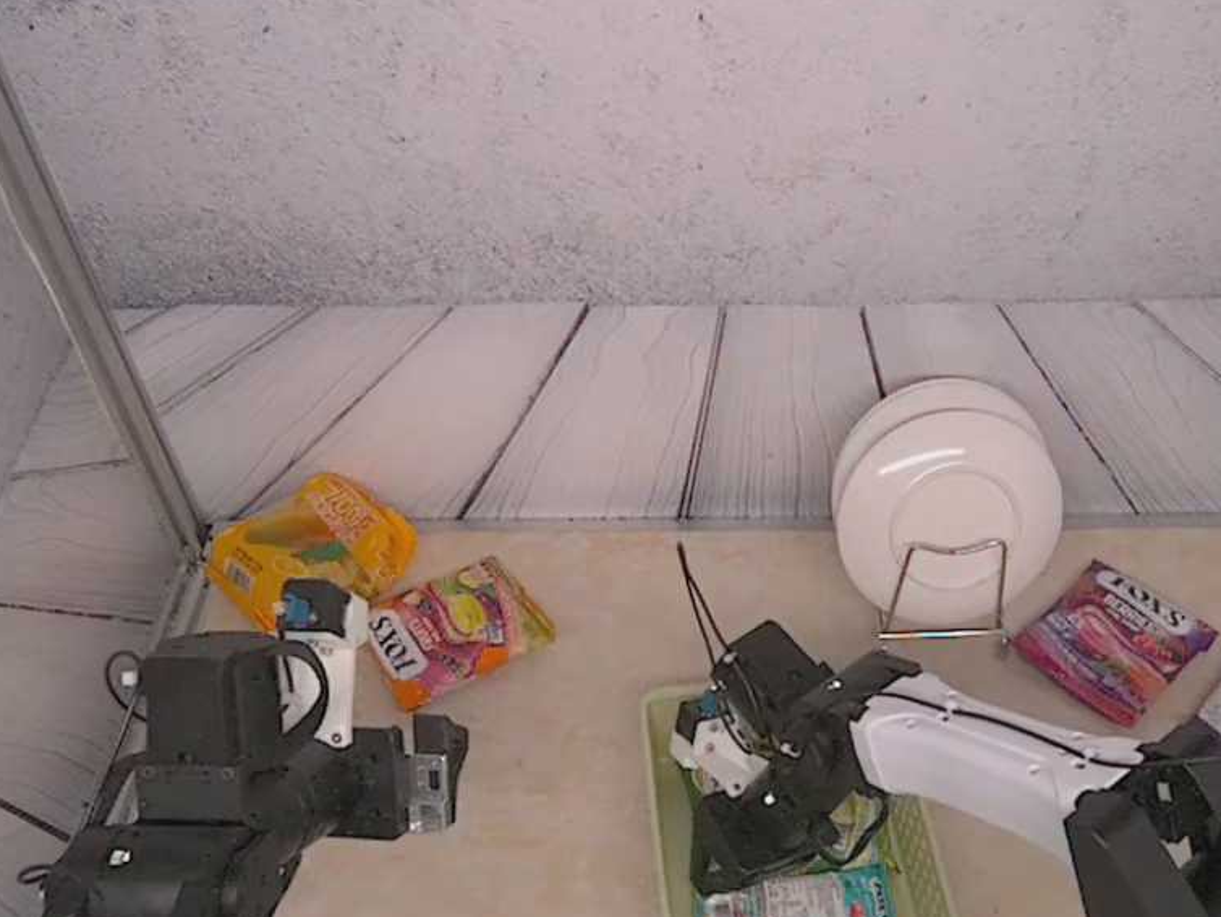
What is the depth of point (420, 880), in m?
0.967
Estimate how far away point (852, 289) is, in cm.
106.5
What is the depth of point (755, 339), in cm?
110.1
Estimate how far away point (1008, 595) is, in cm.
109.7
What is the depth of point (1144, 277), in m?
1.056
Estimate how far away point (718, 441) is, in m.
1.190
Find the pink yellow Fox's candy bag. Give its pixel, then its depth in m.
(428, 639), 1.121 m
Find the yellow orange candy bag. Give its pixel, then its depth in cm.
(337, 533), 117.4 cm
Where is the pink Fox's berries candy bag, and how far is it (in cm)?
(1110, 644), 111.0 cm
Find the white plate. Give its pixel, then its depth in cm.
(948, 491), 104.0 cm
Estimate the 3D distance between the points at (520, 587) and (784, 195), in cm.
43.6
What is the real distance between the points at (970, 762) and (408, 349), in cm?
69.4
